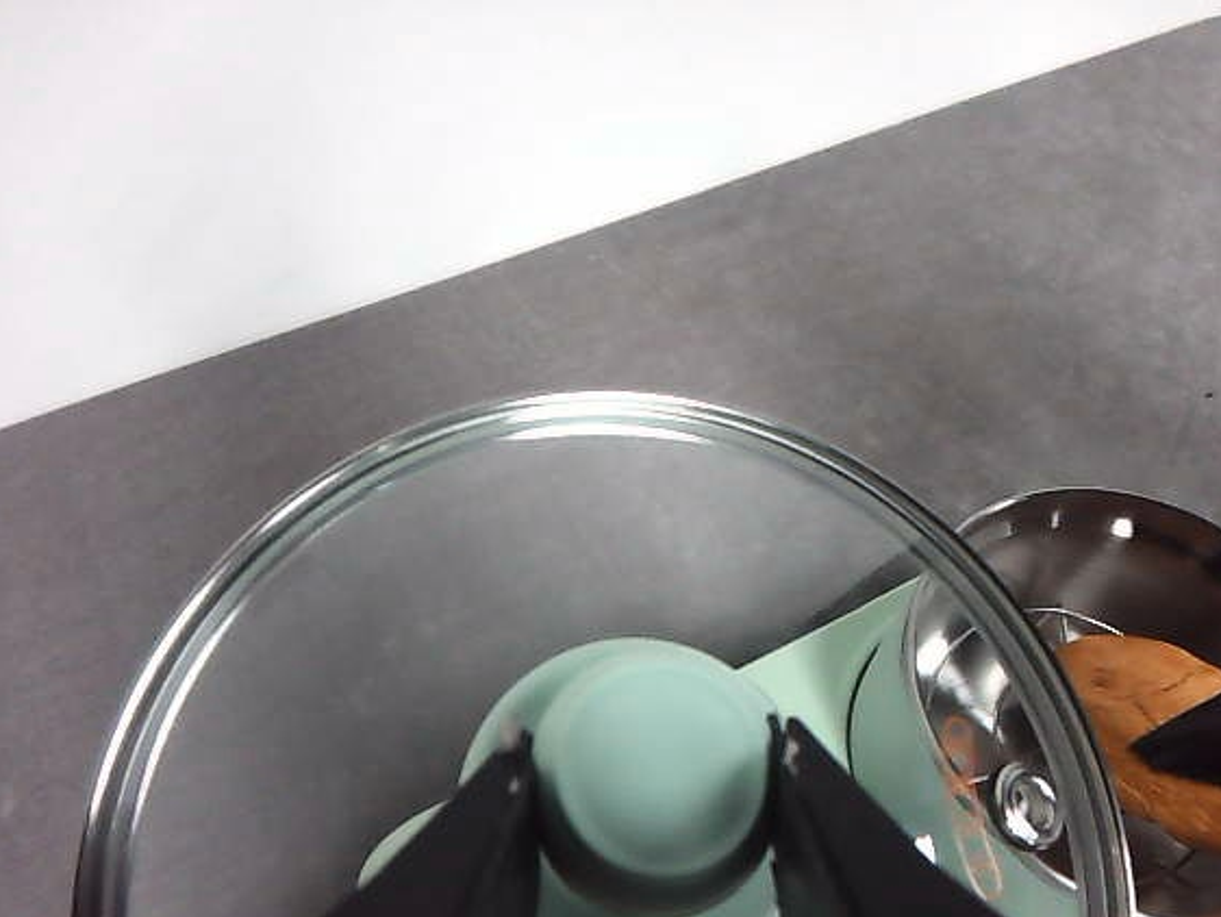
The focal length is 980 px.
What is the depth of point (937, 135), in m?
0.707
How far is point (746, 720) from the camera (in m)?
0.114
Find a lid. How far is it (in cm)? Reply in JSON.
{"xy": [424, 603], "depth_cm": 41.9}
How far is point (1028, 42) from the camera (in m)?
0.724
